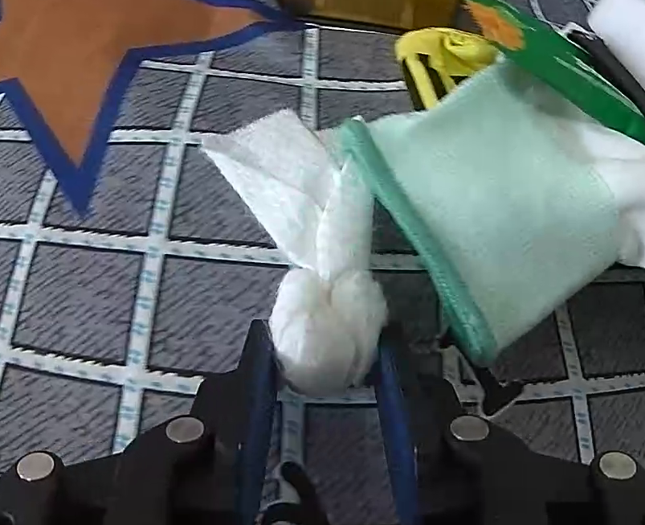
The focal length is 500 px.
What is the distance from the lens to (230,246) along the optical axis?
0.466 ft

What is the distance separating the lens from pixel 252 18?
19.5 centimetres

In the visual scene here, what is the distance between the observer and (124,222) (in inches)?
5.58

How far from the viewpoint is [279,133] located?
0.477 feet

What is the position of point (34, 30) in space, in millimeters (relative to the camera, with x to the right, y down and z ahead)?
(-132, -101, 179)

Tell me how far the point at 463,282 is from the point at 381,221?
0.04 meters

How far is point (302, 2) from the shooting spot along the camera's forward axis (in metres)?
0.19

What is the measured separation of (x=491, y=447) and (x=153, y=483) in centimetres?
5.3

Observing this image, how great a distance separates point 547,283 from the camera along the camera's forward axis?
0.12m

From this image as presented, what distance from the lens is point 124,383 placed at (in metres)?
0.12

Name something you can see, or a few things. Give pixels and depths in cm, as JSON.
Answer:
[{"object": "mint-green towel", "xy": [485, 199], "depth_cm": 12.1}, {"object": "white cloth", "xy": [324, 328], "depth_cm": 10.7}]

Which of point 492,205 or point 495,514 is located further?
point 492,205

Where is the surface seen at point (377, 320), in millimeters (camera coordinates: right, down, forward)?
(12, 13, 111)

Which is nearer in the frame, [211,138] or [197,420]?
[197,420]

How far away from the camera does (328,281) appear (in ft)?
0.38

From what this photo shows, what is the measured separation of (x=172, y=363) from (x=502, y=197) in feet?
0.32

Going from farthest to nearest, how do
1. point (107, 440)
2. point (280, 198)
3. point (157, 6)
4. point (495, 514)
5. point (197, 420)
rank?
point (157, 6)
point (280, 198)
point (107, 440)
point (197, 420)
point (495, 514)

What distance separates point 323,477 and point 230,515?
0.173ft
